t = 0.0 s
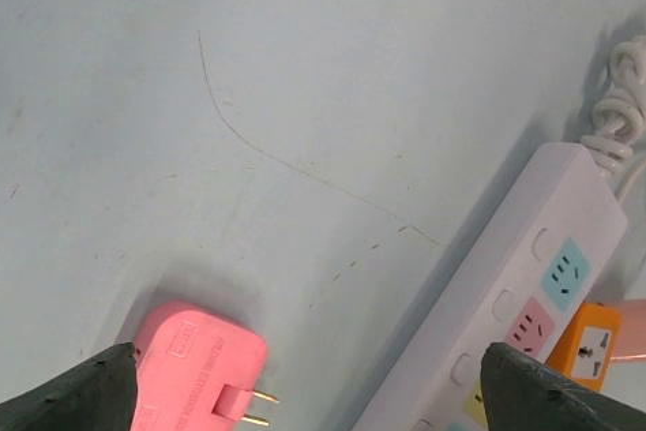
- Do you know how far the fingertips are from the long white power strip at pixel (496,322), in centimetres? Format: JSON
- {"estimate_cm": 19.8}
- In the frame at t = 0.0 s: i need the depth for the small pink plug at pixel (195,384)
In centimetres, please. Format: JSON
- {"estimate_cm": 24.8}
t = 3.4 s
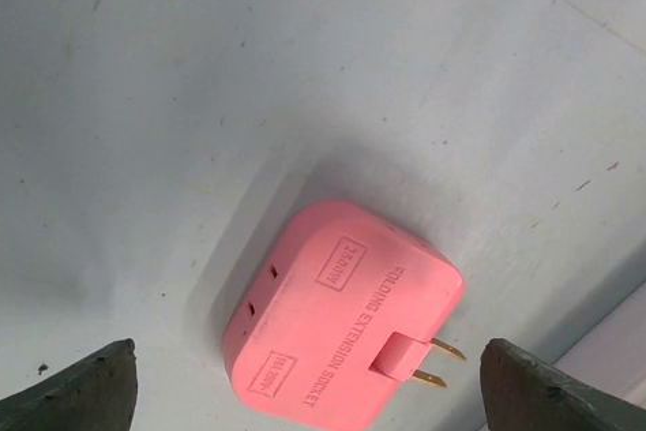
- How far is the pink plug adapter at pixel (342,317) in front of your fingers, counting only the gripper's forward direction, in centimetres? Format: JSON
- {"estimate_cm": 1.7}
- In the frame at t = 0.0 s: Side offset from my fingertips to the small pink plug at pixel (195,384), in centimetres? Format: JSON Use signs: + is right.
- {"right_cm": -4.8}
